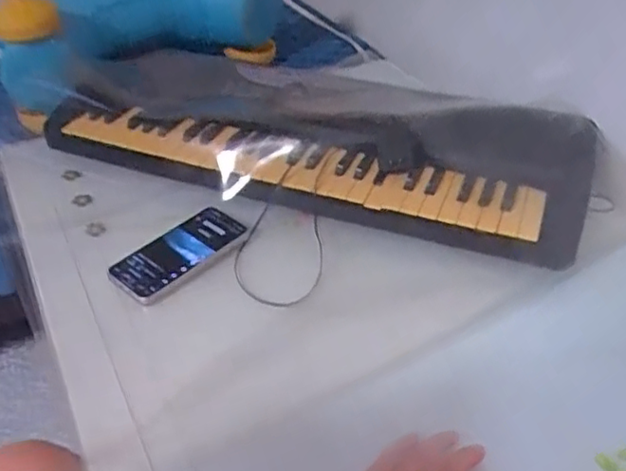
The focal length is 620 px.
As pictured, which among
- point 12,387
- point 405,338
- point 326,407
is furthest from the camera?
point 12,387

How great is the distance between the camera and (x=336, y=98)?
87.0cm

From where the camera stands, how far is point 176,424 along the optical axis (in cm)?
54.6

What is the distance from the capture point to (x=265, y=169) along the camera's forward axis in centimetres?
79.2

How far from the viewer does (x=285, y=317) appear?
25.98 inches

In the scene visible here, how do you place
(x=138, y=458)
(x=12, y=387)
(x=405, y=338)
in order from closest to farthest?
1. (x=138, y=458)
2. (x=405, y=338)
3. (x=12, y=387)

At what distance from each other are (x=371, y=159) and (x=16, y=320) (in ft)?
2.50

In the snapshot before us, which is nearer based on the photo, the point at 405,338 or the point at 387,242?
the point at 405,338

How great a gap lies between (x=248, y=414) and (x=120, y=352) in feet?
0.52

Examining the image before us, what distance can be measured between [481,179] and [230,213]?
327mm

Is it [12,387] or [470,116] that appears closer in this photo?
[470,116]

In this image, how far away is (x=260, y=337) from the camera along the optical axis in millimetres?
632

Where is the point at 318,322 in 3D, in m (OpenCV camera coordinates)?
(0.005, 0.090, 0.639)

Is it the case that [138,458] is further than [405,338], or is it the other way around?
[405,338]

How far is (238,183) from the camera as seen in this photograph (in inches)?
30.60

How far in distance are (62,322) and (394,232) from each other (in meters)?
0.38

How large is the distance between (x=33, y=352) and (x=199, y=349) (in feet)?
2.44

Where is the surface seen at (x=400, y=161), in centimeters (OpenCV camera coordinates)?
(11.3, -9.5, 79.6)

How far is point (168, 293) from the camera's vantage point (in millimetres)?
694

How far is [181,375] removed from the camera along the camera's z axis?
0.60 metres

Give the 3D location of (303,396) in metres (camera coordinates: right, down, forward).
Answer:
(-0.008, 0.149, 0.569)

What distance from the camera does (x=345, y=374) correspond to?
1.952 feet

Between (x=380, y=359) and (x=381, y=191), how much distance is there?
0.25m
